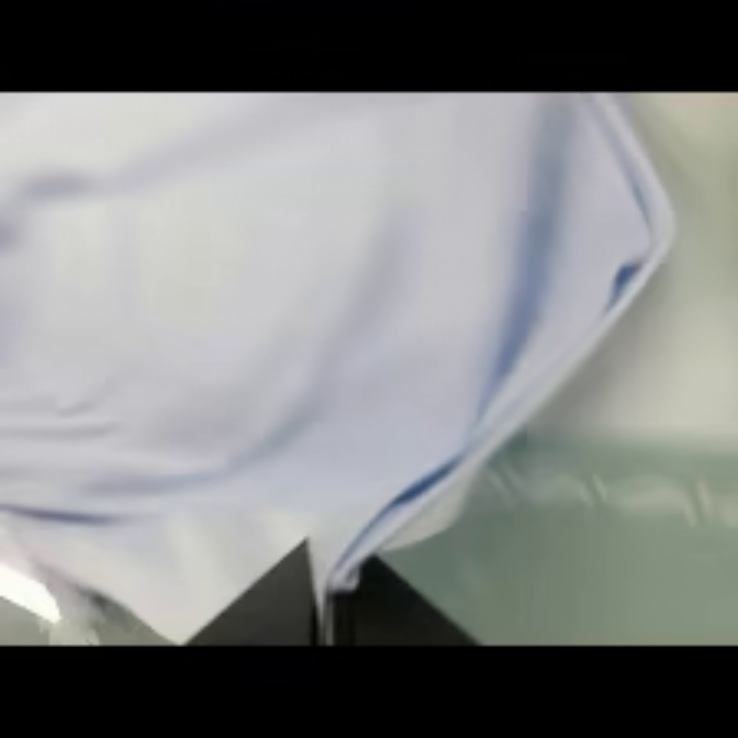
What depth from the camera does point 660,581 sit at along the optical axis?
25.4 cm

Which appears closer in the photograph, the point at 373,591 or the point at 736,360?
the point at 373,591

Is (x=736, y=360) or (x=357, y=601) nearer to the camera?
(x=357, y=601)

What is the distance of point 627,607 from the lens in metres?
0.263

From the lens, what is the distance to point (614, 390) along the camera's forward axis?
0.247 meters

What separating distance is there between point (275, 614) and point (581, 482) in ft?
0.512

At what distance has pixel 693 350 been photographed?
22.7 centimetres

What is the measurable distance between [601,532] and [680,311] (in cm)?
8.1

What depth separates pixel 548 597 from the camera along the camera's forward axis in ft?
0.915

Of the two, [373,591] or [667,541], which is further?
[667,541]

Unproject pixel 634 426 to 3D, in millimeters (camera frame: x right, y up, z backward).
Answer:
(102, -5, -247)

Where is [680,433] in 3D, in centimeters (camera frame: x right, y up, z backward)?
(11.3, -0.7, -23.7)

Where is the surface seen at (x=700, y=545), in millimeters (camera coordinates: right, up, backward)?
(122, -43, -243)

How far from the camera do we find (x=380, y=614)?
0.143 meters

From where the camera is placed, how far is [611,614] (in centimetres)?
26.7

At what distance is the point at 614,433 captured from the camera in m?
0.251

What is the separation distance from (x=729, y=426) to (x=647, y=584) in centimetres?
6.3

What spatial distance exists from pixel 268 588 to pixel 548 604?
16.0cm

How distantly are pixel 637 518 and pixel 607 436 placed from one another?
0.030 m

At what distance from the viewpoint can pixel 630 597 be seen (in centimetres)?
26.1

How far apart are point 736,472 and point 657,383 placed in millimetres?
35
